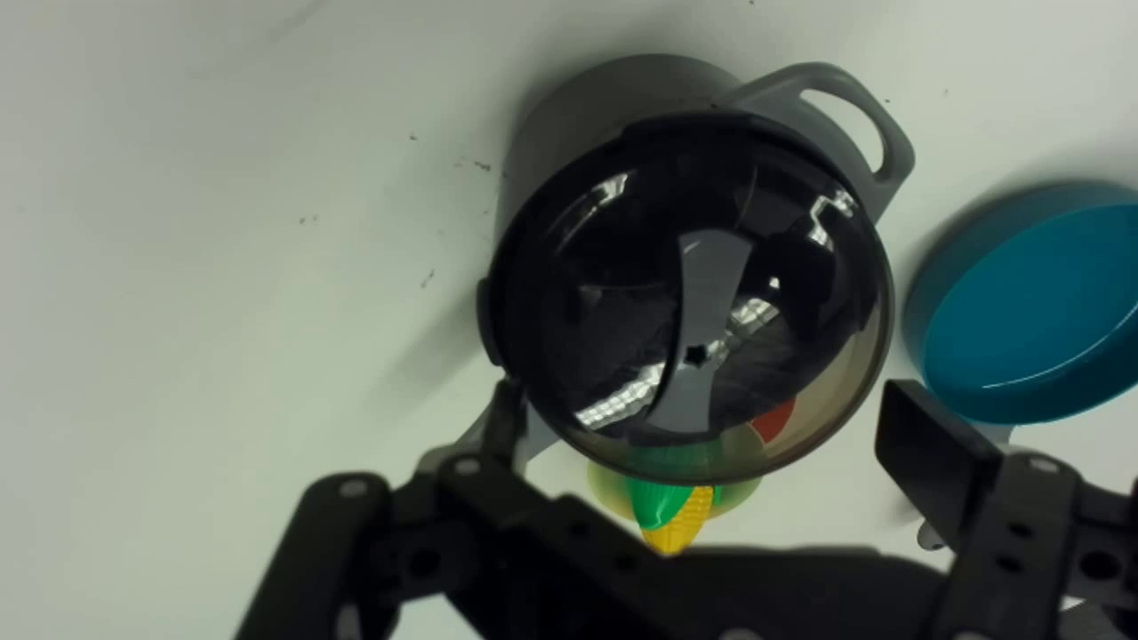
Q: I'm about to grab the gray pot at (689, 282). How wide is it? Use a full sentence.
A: The physical width of the gray pot at (689, 282) comes out to 106 millimeters.
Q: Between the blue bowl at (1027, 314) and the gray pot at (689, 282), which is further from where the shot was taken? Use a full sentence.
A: Measured from the camera, the farther of the gray pot at (689, 282) and the blue bowl at (1027, 314) is the blue bowl.
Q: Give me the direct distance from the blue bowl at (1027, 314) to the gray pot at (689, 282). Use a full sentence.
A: The distance separating the blue bowl at (1027, 314) and the gray pot at (689, 282) is roughly 226 millimeters.
